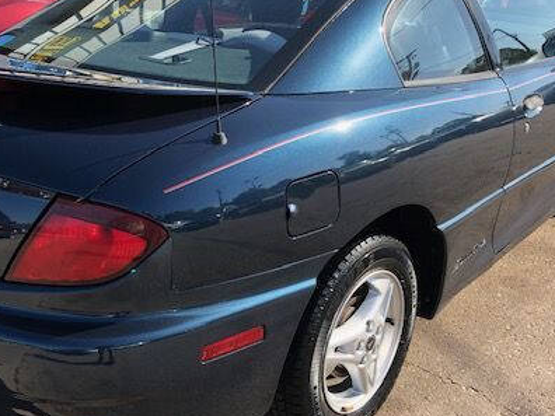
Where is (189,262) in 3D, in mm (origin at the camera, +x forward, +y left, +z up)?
(1901, 210, -131)

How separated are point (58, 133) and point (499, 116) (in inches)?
65.1

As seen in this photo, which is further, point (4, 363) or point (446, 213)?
point (446, 213)

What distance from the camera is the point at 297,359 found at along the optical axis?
222 cm

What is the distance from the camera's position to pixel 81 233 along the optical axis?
184 centimetres

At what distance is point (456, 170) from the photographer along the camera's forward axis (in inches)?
107

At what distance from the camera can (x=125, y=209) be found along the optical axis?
1.83 m

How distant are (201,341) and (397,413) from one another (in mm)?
1087

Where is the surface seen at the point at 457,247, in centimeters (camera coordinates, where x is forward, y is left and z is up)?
(287, -64, -14)

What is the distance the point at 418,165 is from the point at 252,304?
791 mm

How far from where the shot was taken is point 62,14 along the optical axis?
294cm

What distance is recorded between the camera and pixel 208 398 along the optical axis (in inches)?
79.7

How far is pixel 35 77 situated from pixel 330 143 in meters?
0.81

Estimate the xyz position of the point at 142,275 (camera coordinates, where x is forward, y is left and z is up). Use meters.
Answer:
(1.85, 0.32, -0.16)

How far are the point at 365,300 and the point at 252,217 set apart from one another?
2.26 feet

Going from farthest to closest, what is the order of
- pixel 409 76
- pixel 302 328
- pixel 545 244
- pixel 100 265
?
pixel 545 244, pixel 409 76, pixel 302 328, pixel 100 265

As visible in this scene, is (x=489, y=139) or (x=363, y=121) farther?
(x=489, y=139)

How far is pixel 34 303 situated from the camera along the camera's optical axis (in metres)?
1.87

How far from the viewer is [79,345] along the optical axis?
1837mm

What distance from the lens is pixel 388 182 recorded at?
7.80 ft

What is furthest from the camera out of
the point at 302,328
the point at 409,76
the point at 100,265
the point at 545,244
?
the point at 545,244

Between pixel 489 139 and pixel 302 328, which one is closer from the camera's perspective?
pixel 302 328

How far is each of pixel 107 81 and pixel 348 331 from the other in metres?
1.04
